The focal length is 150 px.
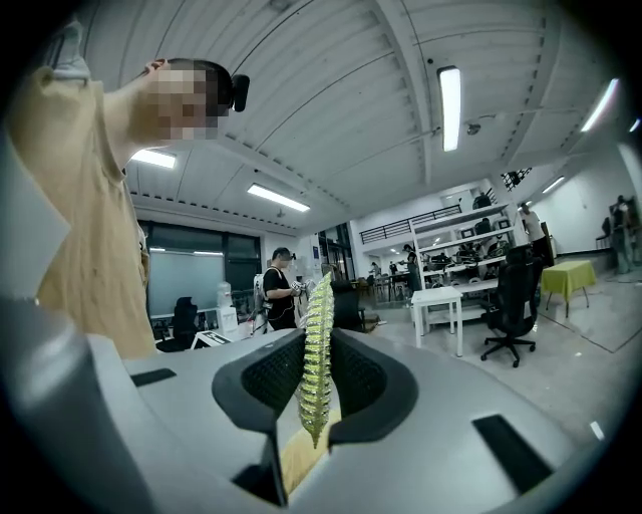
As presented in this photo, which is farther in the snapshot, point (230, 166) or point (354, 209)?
point (354, 209)

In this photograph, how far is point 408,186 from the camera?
118.33 inches

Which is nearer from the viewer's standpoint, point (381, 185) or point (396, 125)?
point (396, 125)

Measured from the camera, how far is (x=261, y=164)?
70.20 inches

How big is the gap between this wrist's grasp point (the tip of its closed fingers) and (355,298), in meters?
2.288

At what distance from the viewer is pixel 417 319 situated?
158.7 centimetres

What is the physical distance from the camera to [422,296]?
1808 millimetres

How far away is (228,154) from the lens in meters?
1.447

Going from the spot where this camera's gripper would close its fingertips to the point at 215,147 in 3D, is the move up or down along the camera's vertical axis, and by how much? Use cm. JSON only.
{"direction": "up", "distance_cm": 128.1}

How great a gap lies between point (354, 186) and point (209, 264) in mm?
3782

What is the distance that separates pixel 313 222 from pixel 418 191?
297.0 centimetres

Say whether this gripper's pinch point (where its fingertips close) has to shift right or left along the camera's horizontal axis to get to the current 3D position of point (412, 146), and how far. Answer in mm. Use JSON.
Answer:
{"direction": "right", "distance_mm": 1441}

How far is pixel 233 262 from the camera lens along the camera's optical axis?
3632 mm

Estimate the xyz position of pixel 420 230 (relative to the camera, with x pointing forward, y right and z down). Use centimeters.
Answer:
(260.2, 193.9, -49.1)

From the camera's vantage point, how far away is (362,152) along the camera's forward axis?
199.5 cm

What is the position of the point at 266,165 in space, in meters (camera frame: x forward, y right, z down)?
(1.853, -0.747, -1.254)

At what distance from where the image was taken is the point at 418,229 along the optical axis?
2541 millimetres

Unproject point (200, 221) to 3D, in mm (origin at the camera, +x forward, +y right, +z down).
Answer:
(2819, -2673, -766)

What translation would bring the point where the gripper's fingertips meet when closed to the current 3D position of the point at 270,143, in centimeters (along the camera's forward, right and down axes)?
(152.4, -63.3, -149.6)

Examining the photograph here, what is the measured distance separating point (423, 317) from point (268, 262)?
3.627 m

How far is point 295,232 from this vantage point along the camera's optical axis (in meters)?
4.925

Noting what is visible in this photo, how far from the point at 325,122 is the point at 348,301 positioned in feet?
7.889

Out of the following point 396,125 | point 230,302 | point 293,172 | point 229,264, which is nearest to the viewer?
point 396,125

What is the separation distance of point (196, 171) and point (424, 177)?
398.8cm

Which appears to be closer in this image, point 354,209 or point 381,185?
point 381,185

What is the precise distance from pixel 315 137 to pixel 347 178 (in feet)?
3.693

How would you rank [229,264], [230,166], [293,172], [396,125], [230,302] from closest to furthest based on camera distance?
[396,125] < [230,166] < [293,172] < [230,302] < [229,264]
